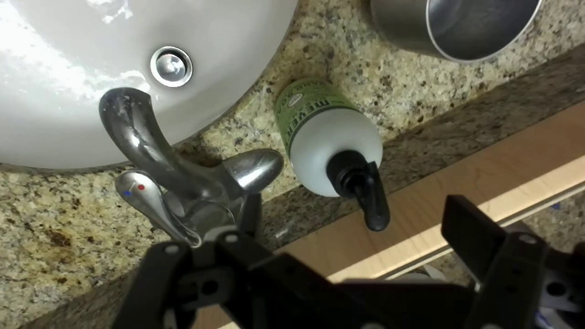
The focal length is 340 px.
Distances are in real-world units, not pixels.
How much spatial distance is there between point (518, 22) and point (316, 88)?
142 millimetres

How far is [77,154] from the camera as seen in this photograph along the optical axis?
0.332 meters

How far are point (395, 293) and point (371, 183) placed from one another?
0.323 ft

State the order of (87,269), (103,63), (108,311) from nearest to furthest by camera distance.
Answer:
(103,63) → (108,311) → (87,269)

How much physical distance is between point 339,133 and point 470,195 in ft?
0.419

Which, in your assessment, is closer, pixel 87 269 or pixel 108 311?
pixel 108 311

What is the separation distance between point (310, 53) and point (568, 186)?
230mm

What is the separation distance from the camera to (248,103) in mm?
326

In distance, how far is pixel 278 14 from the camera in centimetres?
29.7

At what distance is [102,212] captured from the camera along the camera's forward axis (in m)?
0.360

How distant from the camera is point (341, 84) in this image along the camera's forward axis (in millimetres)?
329

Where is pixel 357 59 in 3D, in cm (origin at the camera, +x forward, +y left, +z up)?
(32.0, -6.1, 10.2)

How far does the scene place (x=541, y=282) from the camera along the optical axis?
0.289 feet

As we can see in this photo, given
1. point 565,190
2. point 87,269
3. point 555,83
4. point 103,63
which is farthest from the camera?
point 87,269

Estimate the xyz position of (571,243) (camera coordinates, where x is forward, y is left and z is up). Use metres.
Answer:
(0.506, -0.419, -0.116)

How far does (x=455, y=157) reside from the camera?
0.996 ft

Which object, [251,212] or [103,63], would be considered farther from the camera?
[103,63]

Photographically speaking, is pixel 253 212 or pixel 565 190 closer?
pixel 253 212

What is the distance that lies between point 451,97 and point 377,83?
86 mm

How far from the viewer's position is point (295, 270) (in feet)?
0.300

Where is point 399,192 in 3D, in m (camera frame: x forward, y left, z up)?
(0.300, -0.096, -0.023)

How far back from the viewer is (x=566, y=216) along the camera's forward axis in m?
0.476

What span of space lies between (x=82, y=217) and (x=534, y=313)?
398 millimetres
